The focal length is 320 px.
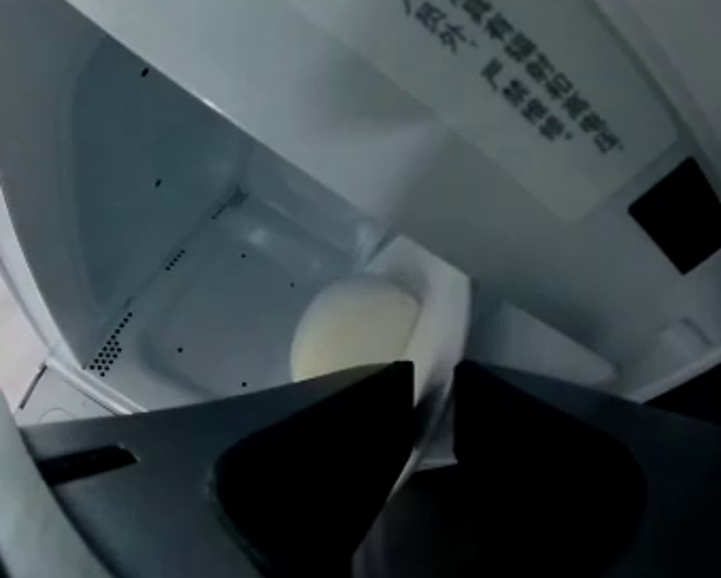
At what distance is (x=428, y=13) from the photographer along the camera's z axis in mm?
24

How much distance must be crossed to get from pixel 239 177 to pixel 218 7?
364 millimetres

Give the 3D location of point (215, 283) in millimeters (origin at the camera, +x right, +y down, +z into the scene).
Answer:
(-149, -1, 333)

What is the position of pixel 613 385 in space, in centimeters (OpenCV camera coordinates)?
(6.7, 3.1, 7.3)

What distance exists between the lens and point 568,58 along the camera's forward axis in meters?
0.023

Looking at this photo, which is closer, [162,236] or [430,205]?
[430,205]

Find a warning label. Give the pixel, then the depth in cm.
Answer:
[432, 15], 2.4 cm

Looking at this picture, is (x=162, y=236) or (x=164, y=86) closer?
(x=164, y=86)

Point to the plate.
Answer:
(437, 300)

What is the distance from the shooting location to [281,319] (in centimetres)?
36.0

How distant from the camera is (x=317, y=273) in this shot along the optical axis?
0.404 m

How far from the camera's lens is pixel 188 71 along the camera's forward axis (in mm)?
36

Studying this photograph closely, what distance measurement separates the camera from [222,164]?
0.305m

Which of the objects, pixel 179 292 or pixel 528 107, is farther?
pixel 179 292

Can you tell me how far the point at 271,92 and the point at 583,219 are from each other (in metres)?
0.046

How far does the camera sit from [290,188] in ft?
1.228

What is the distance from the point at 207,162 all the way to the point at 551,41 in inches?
12.50

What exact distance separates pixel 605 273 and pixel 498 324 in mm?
80

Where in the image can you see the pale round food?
[351,328]

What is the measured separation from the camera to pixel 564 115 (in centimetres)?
2.8
